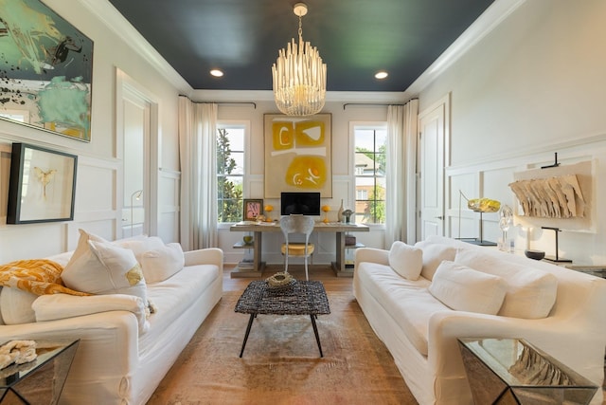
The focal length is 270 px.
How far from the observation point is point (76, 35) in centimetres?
224

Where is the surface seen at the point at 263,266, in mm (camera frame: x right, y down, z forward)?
(-637, 1028, 4438)

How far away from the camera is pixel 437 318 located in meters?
1.37

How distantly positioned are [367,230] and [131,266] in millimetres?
3105

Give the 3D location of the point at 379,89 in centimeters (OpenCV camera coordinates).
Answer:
(124, -184, 446)

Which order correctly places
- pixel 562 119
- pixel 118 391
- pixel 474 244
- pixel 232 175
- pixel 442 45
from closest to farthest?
pixel 118 391 → pixel 562 119 → pixel 474 244 → pixel 442 45 → pixel 232 175

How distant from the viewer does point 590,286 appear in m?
1.35

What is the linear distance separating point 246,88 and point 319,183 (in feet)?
6.41

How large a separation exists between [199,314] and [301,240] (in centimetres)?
244

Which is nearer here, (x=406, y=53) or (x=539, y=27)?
(x=539, y=27)

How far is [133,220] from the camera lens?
128 inches

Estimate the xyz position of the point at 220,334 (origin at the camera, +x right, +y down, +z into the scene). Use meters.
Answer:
(-0.70, 1.12, 2.32)

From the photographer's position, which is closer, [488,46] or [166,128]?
[488,46]

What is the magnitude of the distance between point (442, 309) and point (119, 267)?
2.02 metres

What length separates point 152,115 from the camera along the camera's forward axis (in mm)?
3650

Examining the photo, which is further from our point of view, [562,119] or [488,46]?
[488,46]

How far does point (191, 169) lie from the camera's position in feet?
14.6

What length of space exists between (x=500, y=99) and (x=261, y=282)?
9.28ft

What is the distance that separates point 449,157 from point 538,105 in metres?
1.35

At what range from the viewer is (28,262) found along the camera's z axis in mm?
1578

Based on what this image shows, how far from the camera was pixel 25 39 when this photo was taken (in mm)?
1816

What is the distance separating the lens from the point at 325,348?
211 centimetres

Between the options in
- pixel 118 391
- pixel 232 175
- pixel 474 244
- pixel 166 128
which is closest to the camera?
pixel 118 391
